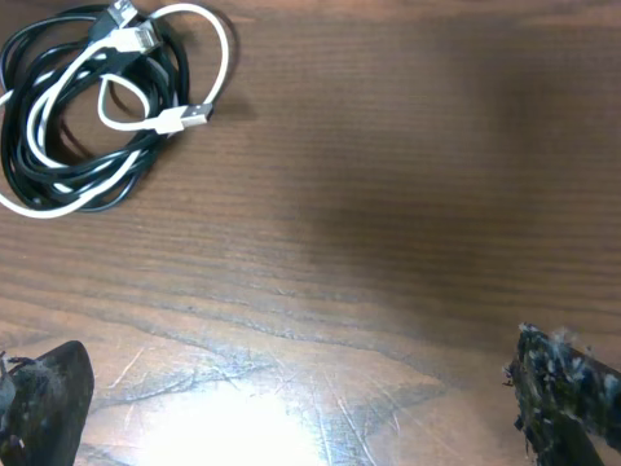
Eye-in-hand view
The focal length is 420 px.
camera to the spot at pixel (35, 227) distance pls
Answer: 21.9 centimeters
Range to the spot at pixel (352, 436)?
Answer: 18.9 centimeters
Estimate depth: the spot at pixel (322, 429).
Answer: 19.1 centimeters
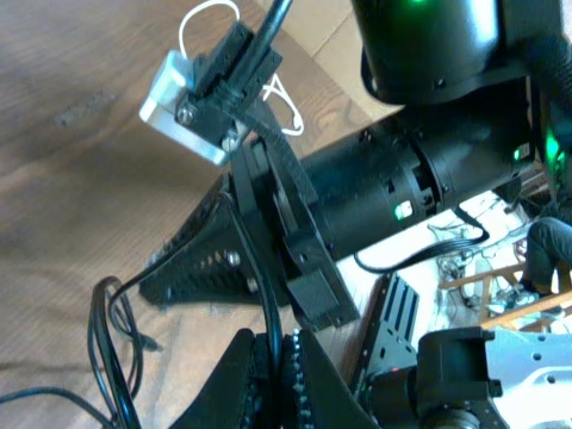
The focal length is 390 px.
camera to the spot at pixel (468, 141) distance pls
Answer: 17.0 centimeters
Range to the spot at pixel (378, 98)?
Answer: 17.0 centimeters
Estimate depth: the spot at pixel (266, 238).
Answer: 16.4 centimeters
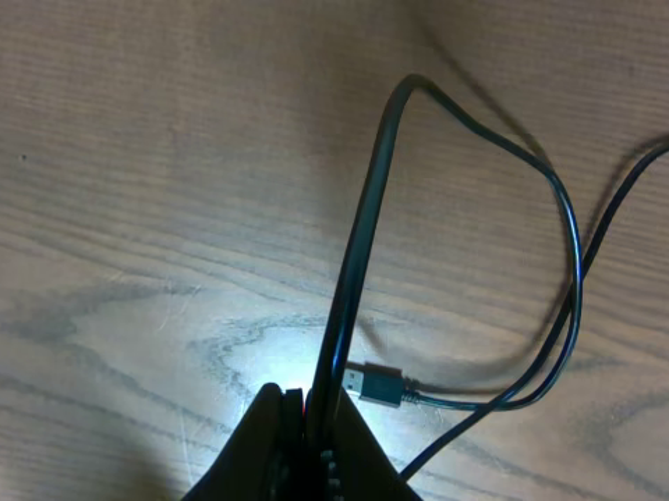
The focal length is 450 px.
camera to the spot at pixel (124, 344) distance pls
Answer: 23.6 centimeters
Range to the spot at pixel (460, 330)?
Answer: 24.1 centimeters
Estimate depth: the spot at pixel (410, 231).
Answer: 23.4 centimeters
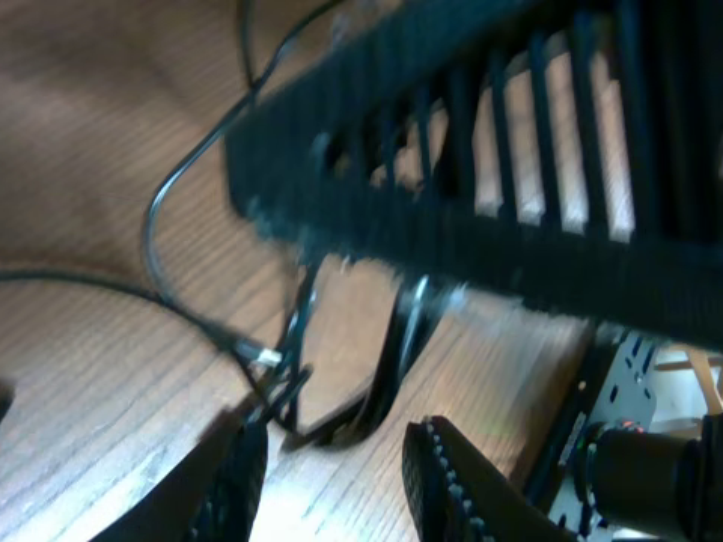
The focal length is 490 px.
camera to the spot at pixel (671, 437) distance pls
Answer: 31.3 centimeters
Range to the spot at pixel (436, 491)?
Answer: 8.0 centimeters
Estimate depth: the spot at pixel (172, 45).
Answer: 23.6 centimeters
